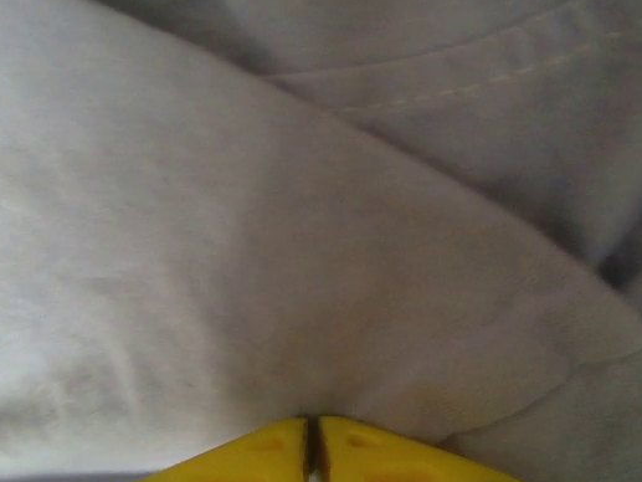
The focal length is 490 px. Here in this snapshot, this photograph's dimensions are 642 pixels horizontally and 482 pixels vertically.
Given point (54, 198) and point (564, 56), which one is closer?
point (564, 56)

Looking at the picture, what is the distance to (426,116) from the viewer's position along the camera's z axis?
0.071 m

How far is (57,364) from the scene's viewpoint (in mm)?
105

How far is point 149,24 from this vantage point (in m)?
0.078

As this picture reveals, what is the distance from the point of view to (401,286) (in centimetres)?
8.0

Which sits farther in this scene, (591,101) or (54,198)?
(54,198)

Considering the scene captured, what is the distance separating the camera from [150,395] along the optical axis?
10.0cm

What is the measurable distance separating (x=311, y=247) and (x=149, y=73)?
0.128ft

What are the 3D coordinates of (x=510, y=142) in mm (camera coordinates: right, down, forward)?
(27, -14, 69)

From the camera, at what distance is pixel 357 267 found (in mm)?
81

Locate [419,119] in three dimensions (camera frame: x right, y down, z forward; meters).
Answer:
(0.014, -0.018, 0.072)

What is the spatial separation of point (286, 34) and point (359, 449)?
6.5 cm

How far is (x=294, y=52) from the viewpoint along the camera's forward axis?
7.3 centimetres

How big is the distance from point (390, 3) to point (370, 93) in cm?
1.2

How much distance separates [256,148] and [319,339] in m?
0.035

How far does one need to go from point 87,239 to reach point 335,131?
0.053 meters

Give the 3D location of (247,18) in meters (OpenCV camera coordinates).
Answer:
(-0.011, -0.034, 0.074)

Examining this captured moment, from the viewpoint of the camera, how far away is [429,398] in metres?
0.084

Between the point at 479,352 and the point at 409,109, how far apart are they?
40 mm

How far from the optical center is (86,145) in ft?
0.283

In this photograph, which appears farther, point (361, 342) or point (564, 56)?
point (361, 342)
